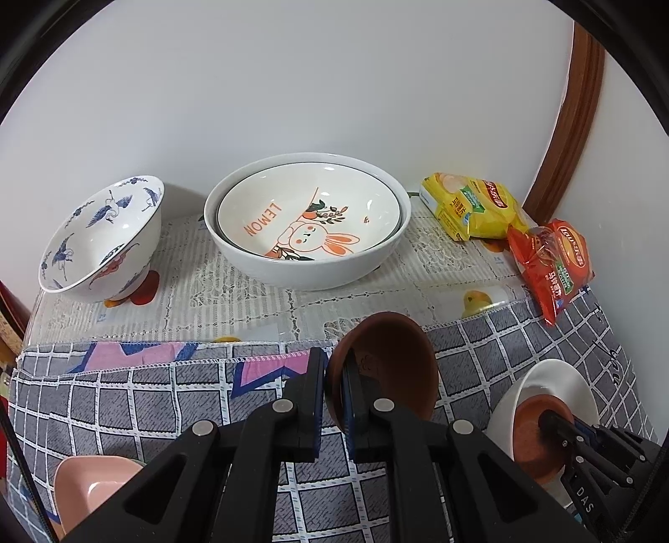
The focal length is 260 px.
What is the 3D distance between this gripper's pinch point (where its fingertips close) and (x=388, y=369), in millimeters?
37

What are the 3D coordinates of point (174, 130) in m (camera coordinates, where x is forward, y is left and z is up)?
(0.221, 0.187, 0.193)

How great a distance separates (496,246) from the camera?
1.018 ft

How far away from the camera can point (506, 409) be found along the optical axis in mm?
127

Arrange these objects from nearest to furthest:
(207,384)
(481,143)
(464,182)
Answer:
(207,384)
(464,182)
(481,143)

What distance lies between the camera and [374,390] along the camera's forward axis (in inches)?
3.54

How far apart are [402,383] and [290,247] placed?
0.18m

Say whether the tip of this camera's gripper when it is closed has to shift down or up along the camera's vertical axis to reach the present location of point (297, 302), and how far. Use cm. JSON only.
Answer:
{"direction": "up", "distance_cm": 2.5}

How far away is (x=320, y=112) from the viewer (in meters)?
0.26

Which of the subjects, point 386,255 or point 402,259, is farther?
point 402,259

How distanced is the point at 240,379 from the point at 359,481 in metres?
0.12

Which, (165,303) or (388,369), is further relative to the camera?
(165,303)

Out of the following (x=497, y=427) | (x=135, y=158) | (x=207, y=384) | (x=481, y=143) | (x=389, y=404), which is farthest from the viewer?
(x=481, y=143)

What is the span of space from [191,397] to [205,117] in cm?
29.3

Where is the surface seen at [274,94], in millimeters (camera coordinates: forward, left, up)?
(229, 64, 227)

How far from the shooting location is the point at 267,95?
8.93 inches

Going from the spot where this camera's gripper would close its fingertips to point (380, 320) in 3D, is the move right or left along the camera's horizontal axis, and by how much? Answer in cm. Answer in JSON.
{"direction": "right", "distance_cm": 2.5}

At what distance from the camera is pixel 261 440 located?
0.06 metres

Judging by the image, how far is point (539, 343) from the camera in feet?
0.67

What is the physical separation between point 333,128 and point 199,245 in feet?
0.73

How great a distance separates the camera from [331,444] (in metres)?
0.16

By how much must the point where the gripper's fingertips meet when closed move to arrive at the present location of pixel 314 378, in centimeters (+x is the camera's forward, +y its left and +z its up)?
(-3.5, 0.6, 0.1)

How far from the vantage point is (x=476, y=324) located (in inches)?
8.69

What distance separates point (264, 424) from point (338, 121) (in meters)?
0.33

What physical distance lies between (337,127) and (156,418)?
14.35 inches

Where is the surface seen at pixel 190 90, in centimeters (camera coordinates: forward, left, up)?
(19.1, 15.8, 22.8)

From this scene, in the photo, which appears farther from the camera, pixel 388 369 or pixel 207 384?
pixel 207 384
